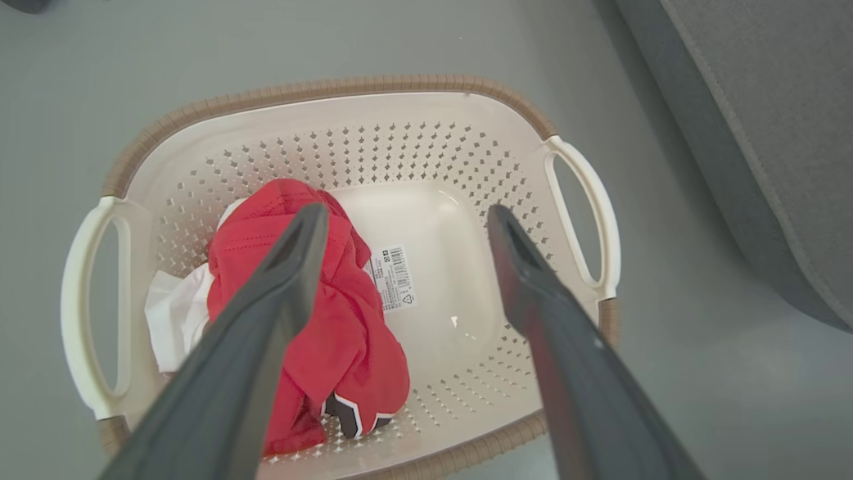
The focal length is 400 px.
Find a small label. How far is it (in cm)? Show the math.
Pixel: (388, 265)
Opposite edges: (381, 249), (397, 310)
Size in pixels = √((397 − 381)² + (310 − 249)²) = 63 px
True size ≈ 6.0 cm
Depth = focal length × true size ÷ size in pixels = 400 × 6.0 ÷ 63 = 38.1 cm
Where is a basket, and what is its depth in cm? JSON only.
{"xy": [428, 147], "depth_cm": 35.9}
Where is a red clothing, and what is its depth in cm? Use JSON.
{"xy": [345, 355], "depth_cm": 26.1}
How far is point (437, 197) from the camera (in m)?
0.419
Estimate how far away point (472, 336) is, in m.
0.380
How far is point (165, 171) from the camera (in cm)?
25.4
